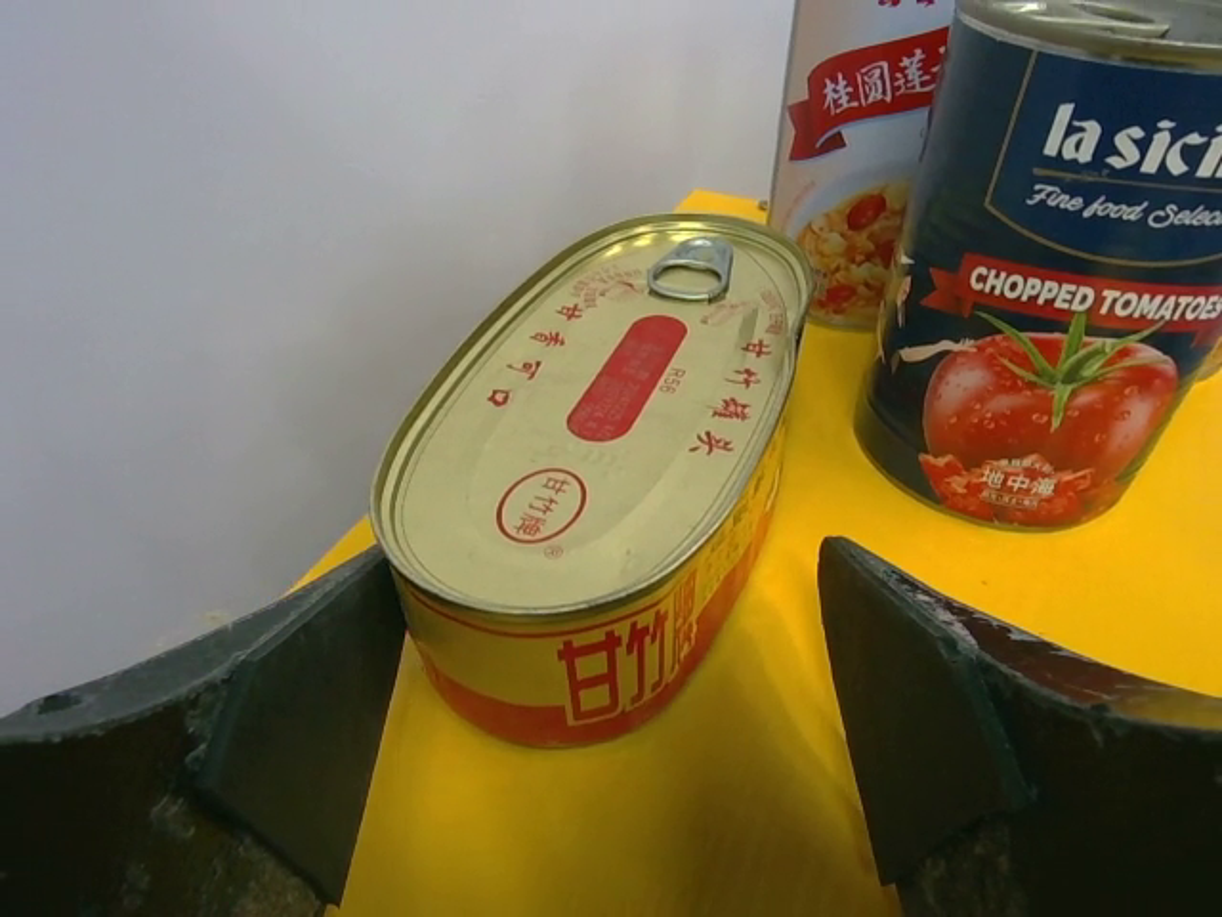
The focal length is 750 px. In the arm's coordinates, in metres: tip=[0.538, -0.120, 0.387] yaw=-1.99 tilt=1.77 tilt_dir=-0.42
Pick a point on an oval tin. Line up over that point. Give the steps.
Oval tin: at (575, 486)
Going straight down, the gripper lands at: (610, 553)
Offset right in the picture ≈ -0.005 m
Offset up in the picture ≈ -0.002 m
Picture right, in the arm's axes = (cos(yaw), sin(yaw)) = (cos(-1.99), sin(-1.99)) = (-0.407, -0.913)
Picture up, in the arm's axes = (-sin(yaw), cos(yaw)) = (0.913, -0.407)
Move = offset right × picture right + offset up × picture up = -0.005 × (-0.407, -0.913) + (-0.002) × (0.913, -0.407) = (0.000, 0.005) m
Goal = tip + move = (0.538, -0.120) + (0.000, 0.005) = (0.538, -0.115) m
Length of the move = √(0.000² + 0.005²) = 0.005 m
Lined up to begin with (within 0.02 m)? 0.005 < 0.02, so yes
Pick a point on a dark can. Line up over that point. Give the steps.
Dark can: at (1051, 325)
Going straight down, the gripper lands at: (610, 553)
Offset right in the picture ≈ 0.089 m
Offset up in the picture ≈ 0.026 m
Picture right, in the arm's axes = (cos(yaw), sin(yaw)) = (cos(-1.99), sin(-1.99)) = (-0.407, -0.913)
Picture up, in the arm's axes = (-sin(yaw), cos(yaw)) = (0.913, -0.407)
Move = offset right × picture right + offset up × picture up = 0.089 × (-0.407, -0.913) + 0.026 × (0.913, -0.407) = (-0.012, -0.092) m
Goal = tip + move = (0.538, -0.120) + (-0.012, -0.092) = (0.526, -0.212) m
Length of the move = √((-0.012)² + (-0.092)²) = 0.093 m
Lined up to begin with (within 0.02 m)? 0.093 ≥ 0.02, so no
